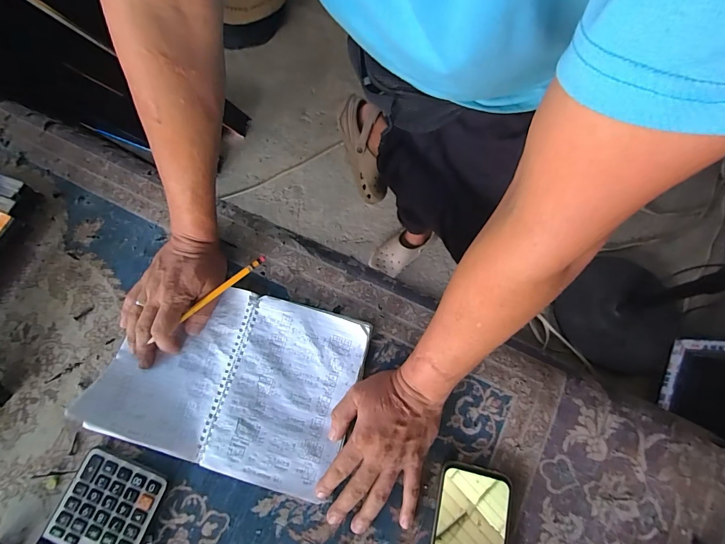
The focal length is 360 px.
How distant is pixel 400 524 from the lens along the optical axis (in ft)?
1.240

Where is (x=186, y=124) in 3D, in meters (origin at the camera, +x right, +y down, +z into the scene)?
(-0.162, -0.136, 0.328)

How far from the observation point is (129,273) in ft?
1.554

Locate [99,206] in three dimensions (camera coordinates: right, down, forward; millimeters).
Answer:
(-373, -93, 505)

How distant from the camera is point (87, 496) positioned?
1.254 ft

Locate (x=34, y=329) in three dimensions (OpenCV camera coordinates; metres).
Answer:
(-0.417, 0.073, 0.453)

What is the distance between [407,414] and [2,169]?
0.660 m

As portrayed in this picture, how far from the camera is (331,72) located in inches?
61.37

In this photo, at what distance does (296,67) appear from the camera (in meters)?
1.551

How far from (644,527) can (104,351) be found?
2.100 feet

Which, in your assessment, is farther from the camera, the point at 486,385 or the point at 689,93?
the point at 486,385

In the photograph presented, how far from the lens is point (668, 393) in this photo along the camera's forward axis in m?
1.041

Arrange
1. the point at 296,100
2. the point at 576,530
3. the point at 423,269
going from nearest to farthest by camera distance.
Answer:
1. the point at 576,530
2. the point at 423,269
3. the point at 296,100

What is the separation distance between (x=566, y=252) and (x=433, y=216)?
22.40 inches

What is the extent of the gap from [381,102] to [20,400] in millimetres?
599

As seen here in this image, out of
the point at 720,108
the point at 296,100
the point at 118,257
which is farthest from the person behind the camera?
the point at 296,100

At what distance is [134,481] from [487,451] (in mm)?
391

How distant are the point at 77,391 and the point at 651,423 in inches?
26.35

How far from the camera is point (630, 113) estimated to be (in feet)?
0.461

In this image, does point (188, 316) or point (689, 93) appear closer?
point (689, 93)

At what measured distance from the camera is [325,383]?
16.60 inches

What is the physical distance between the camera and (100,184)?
1.691 ft

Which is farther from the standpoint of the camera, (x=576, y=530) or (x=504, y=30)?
(x=576, y=530)
